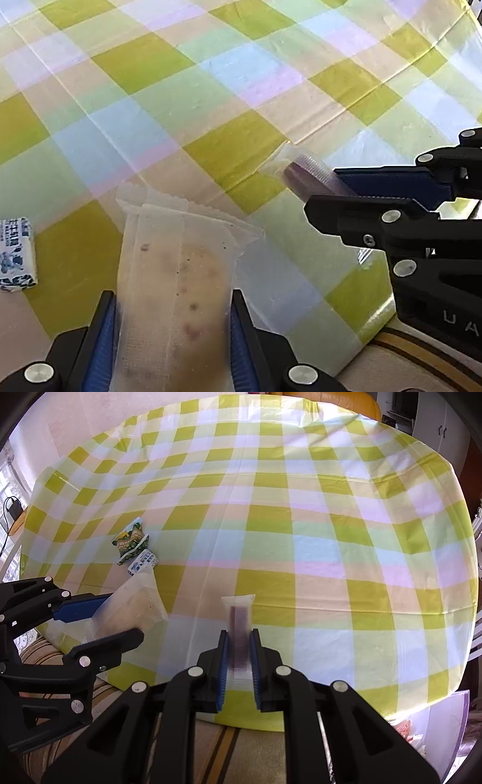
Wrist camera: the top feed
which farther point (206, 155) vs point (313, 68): Point (313, 68).
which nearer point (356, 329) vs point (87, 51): Point (356, 329).
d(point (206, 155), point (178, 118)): 3.3 cm.
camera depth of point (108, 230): 17.8 cm.
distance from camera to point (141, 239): 11.9 cm.
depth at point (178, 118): 22.5 cm.
